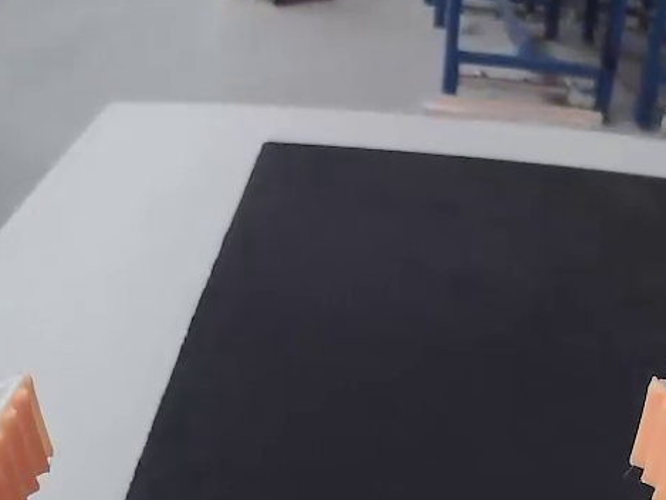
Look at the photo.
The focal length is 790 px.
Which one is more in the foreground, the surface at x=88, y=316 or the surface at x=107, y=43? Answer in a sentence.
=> I'd say the surface at x=88, y=316.
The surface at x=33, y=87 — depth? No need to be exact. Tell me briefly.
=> Approximately 294 centimetres.
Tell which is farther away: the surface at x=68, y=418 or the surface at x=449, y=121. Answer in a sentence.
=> The farther one is the surface at x=449, y=121.
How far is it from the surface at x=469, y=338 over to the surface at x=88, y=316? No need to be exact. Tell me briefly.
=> 33 centimetres
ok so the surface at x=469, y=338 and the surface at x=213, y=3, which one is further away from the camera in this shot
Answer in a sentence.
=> The surface at x=213, y=3 is farther.
